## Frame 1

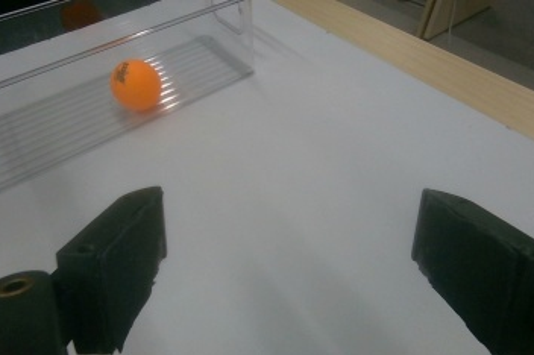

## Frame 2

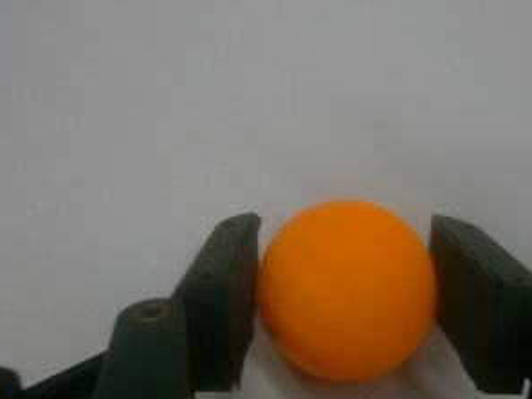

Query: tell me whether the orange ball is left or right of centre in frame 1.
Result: left
